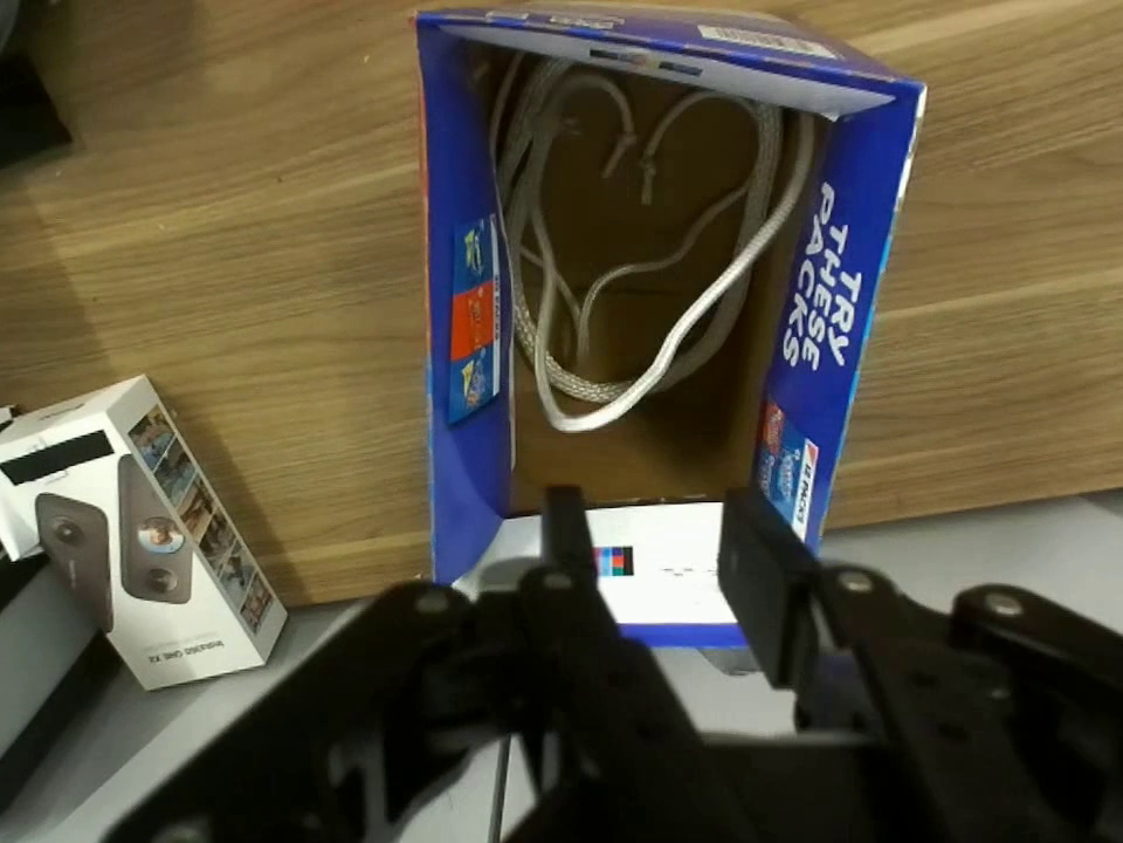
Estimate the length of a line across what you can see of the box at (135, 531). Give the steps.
Real size ≈ 12.4 cm
Edge pixels: (64, 574), (212, 486)
Size in pixels = sqrt((212 - 64)^2 + (574 - 486)^2) = 172 px
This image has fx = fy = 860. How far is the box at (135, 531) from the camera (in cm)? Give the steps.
Distance from the camera = focal length * real size / size in pixels = 860 * 12.4 / 172 = 62.0 cm
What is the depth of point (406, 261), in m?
0.552
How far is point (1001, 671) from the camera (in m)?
0.113
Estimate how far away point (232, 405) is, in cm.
61.7
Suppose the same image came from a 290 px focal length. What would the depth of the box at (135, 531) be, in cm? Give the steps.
Distance from the camera = focal length * real size / size in pixels = 290 * 12.4 / 172 = 20.9 cm
